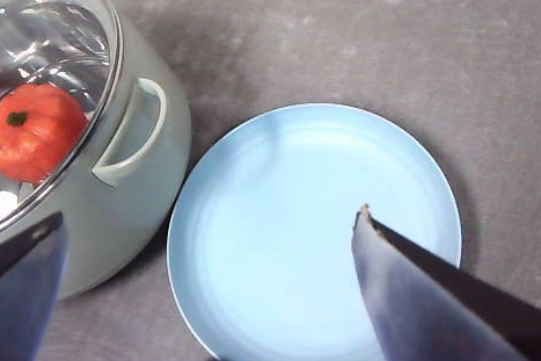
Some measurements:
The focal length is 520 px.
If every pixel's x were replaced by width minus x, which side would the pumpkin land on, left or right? right
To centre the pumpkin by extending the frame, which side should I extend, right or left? left
